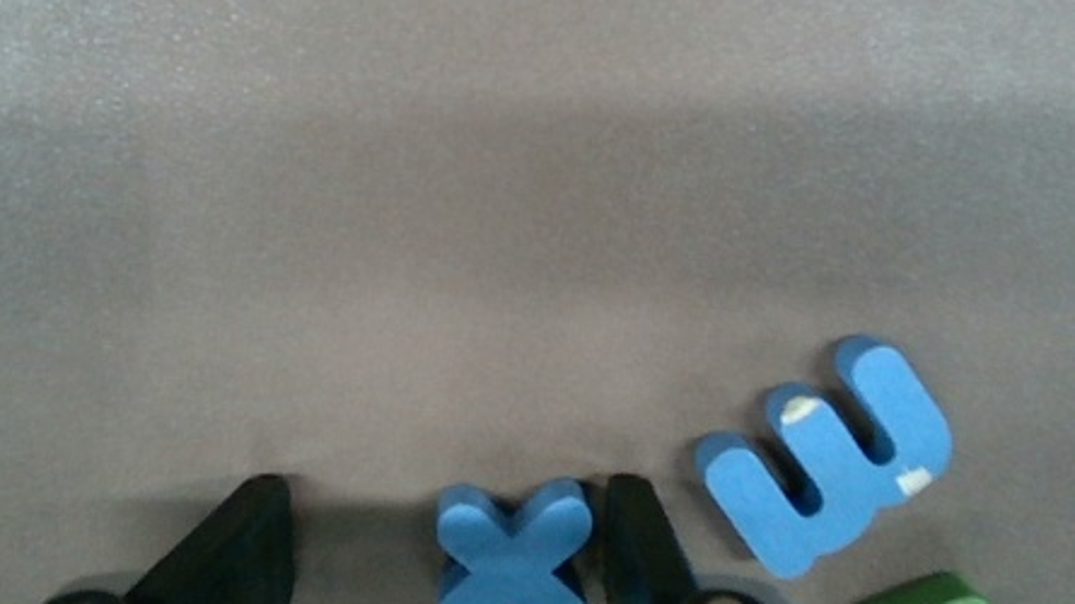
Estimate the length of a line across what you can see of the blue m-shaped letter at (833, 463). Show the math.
Physical size ≈ 2.5 cm
Opposite edges: (781, 388), (871, 519)
Apparent size = √((871 − 781)² + (519 − 388)²) = 159 px
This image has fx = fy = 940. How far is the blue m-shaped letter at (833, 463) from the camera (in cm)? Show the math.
Distance = focal length × physical size ÷ apparent size = 940 × 2.5 ÷ 159 = 14.8 cm
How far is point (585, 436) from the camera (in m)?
0.151
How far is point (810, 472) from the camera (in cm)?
14.6
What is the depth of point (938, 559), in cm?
15.5
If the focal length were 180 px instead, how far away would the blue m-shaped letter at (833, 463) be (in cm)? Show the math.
Distance = focal length × physical size ÷ apparent size = 180 × 2.5 ÷ 159 = 2.8 cm
